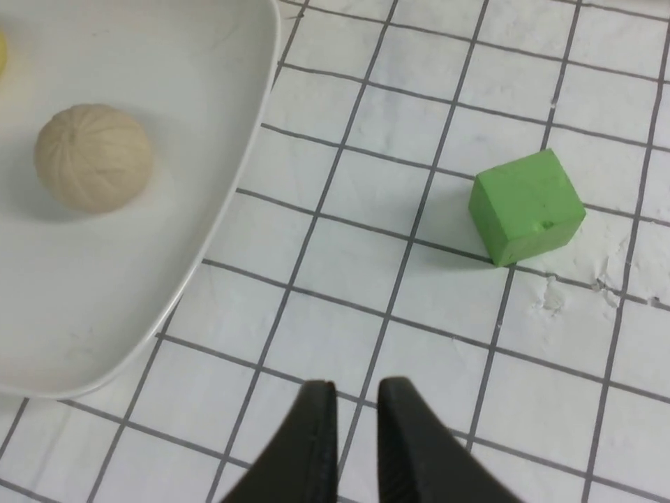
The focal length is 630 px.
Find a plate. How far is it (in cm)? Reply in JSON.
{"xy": [8, 294], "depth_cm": 29.5}
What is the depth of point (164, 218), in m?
0.30
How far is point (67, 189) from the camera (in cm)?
27.9
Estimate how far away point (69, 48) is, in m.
0.35
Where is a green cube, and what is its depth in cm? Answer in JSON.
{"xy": [527, 206], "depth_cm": 26.5}
